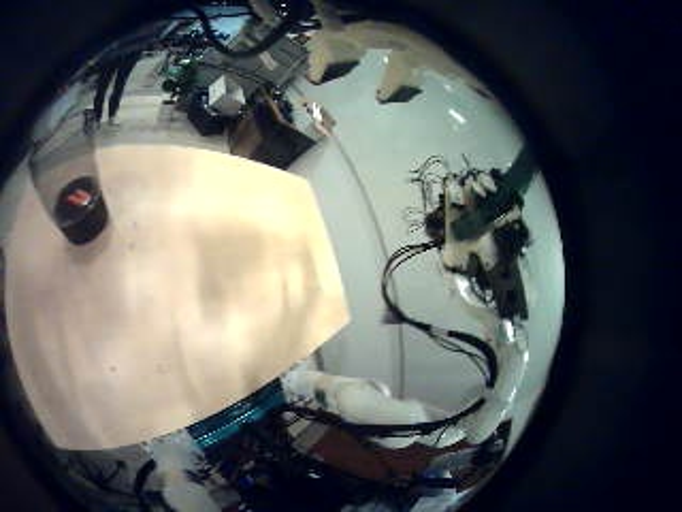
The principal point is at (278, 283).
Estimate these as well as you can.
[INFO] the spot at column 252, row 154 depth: 1121 mm
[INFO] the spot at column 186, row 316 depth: 317 mm
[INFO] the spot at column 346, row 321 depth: 729 mm
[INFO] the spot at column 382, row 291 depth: 318 mm
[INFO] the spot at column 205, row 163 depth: 401 mm
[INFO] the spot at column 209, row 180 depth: 405 mm
